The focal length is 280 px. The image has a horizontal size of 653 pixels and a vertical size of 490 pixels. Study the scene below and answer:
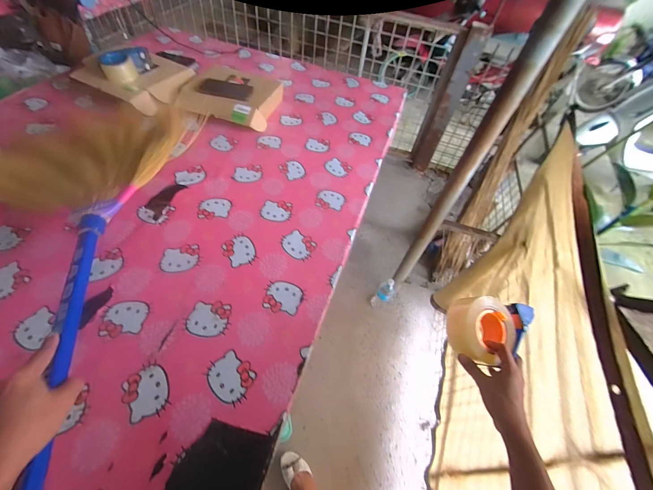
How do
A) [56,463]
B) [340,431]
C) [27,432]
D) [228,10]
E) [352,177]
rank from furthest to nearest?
1. [228,10]
2. [340,431]
3. [352,177]
4. [56,463]
5. [27,432]

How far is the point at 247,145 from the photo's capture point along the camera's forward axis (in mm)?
939

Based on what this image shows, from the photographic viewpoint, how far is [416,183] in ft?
5.358

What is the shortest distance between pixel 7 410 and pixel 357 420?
1271 mm

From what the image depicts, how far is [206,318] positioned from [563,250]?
971 millimetres

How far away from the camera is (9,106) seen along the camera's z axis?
95.6 cm

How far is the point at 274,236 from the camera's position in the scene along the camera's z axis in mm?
719

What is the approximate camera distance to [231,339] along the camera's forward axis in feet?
1.849

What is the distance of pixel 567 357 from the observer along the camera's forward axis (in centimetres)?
67.5

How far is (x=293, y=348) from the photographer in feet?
1.849

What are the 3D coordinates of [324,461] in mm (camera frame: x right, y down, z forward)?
(-7, 930, 1219)

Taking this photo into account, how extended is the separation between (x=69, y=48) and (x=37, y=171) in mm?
1571

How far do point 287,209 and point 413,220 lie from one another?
1177 millimetres

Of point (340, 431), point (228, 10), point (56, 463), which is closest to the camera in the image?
point (56, 463)

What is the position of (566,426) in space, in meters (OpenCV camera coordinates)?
(0.522, 0.395, 0.615)

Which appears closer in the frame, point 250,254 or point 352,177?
point 250,254

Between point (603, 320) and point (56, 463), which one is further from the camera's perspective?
point (603, 320)

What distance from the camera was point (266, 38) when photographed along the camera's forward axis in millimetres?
1395

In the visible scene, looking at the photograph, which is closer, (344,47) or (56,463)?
(56,463)

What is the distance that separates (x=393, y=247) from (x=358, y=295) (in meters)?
0.432

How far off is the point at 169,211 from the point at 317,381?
3.326 ft

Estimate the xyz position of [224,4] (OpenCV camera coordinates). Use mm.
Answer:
(-497, -1174, 1384)

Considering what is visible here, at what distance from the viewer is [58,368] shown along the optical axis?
363 mm
